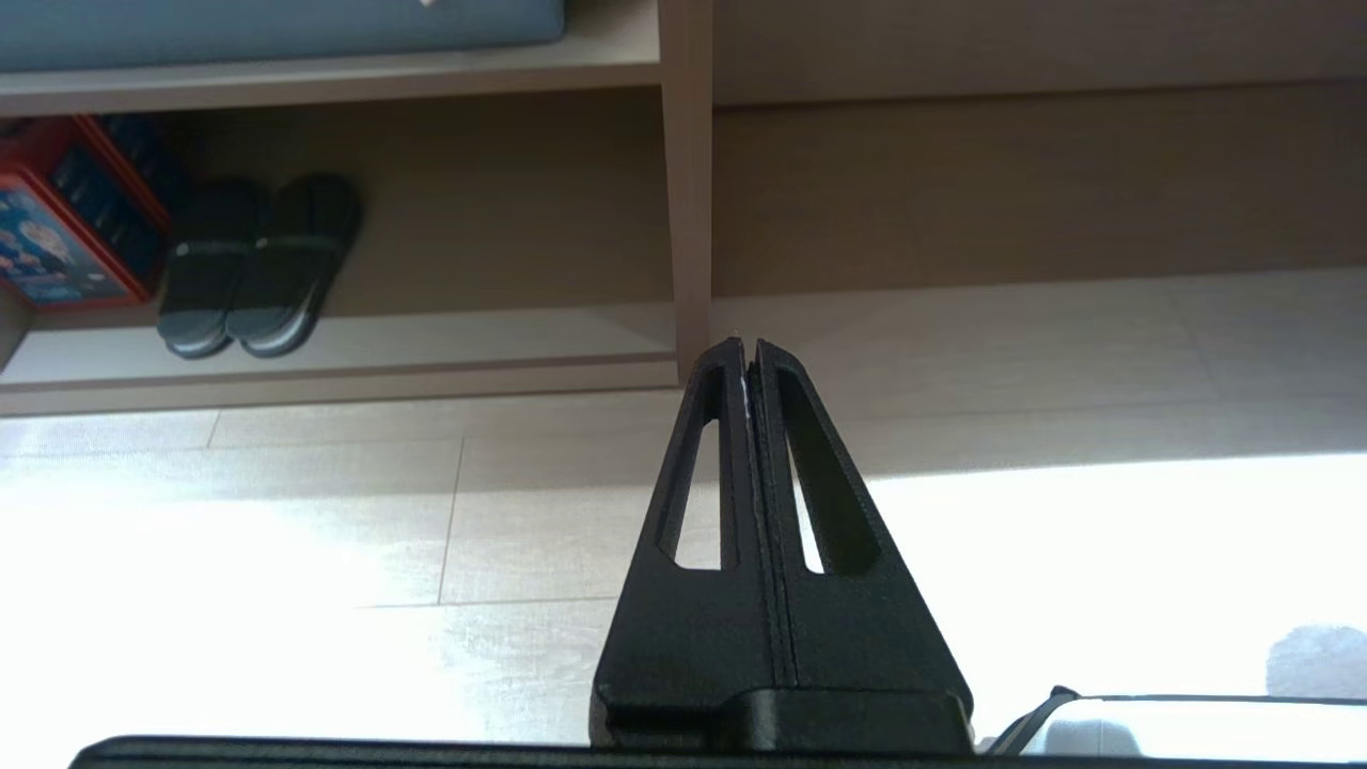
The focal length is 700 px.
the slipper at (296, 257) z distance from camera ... 83 centimeters
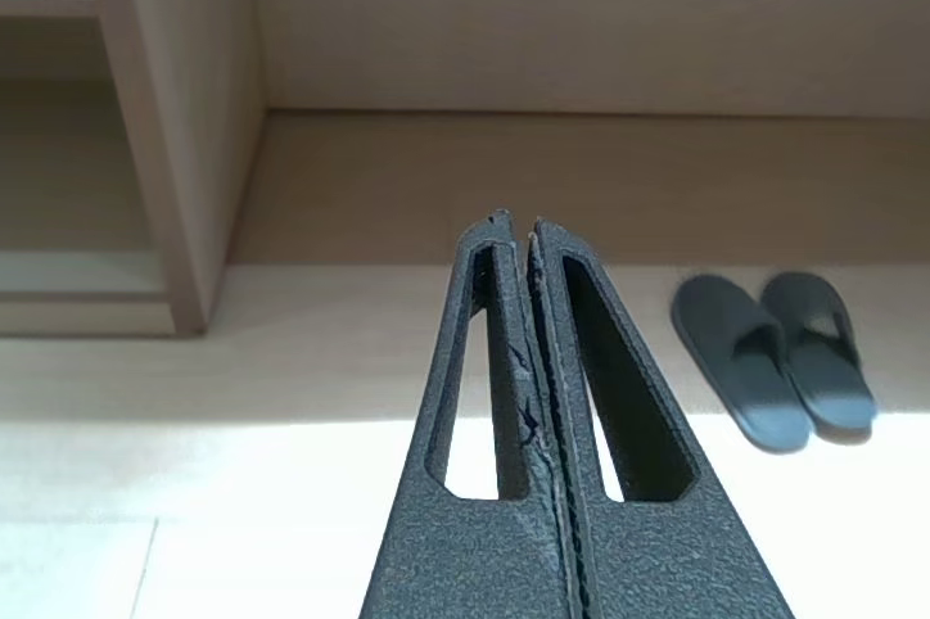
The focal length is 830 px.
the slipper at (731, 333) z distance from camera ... 97 centimeters
